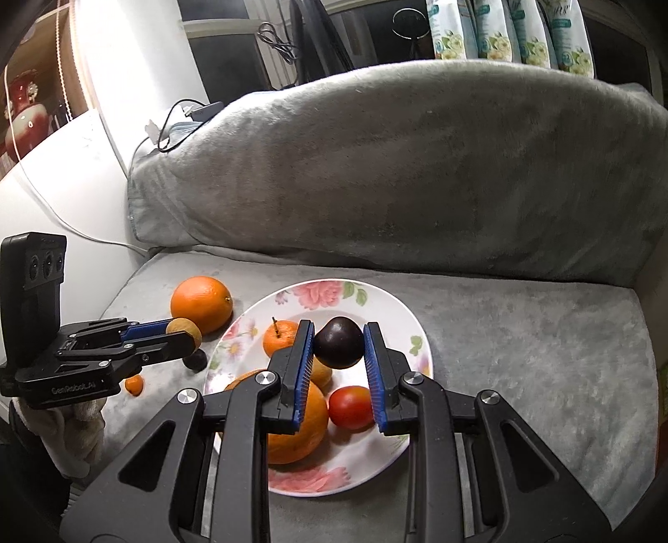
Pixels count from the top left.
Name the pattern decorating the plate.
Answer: Pink flowers and green leaves
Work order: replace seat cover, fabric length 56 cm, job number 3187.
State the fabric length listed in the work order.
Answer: The fabric length listed is 56 cm.
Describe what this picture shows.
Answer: Two black grippers hold small round fruits around a plate of fruit resting on a grey fabric-covered seat.
What depth would a depth sensor at the camera report for the plate at pixel (x=401, y=318), in m?
Answer: 0.185 meters.
